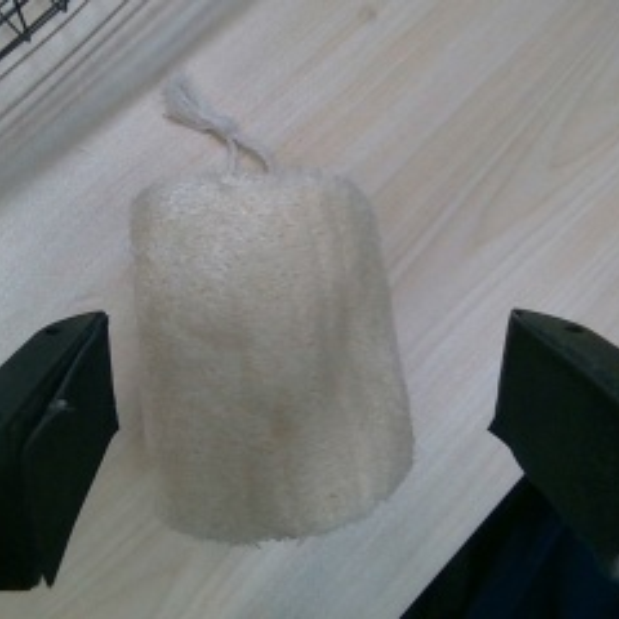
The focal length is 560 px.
the loofah est. width ... 2.2 inches
distance camera to the loofah ... 4.5 inches
